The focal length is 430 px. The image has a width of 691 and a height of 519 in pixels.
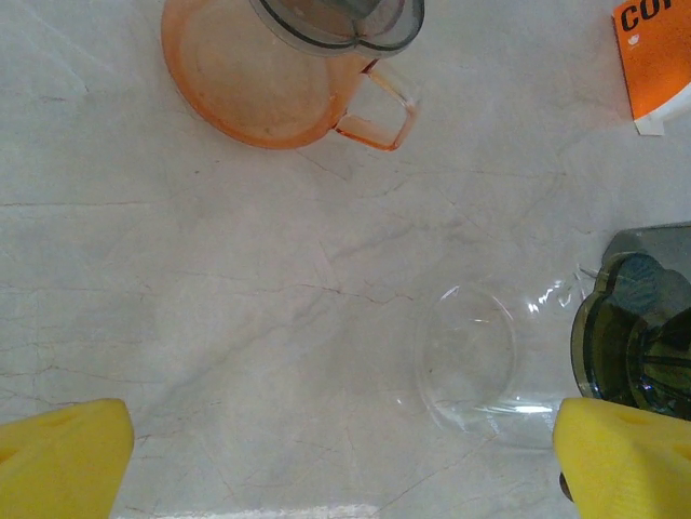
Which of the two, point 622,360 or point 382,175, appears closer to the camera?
point 622,360

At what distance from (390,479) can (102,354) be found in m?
0.17

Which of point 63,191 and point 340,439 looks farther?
point 340,439

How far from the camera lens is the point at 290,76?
0.804 ft

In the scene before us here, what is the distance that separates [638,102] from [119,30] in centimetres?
44.9

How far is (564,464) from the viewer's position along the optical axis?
90 mm

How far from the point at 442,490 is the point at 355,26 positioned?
255mm

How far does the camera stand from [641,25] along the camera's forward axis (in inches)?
15.64

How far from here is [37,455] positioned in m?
0.07

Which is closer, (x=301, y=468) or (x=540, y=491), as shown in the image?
(x=301, y=468)

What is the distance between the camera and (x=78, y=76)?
0.639 feet

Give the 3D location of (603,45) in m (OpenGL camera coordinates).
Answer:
(0.256, 0.208, -0.407)

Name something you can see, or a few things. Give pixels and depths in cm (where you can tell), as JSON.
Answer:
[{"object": "clear glass vessel", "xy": [465, 356]}, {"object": "dark grey dripper", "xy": [340, 16], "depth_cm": 15.4}]

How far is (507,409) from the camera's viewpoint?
290 millimetres

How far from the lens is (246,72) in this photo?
0.23 meters

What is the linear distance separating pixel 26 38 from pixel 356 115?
169mm

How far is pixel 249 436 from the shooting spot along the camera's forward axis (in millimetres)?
210

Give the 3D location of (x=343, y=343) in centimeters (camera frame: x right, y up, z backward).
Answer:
(0.3, -4.6, -24.0)
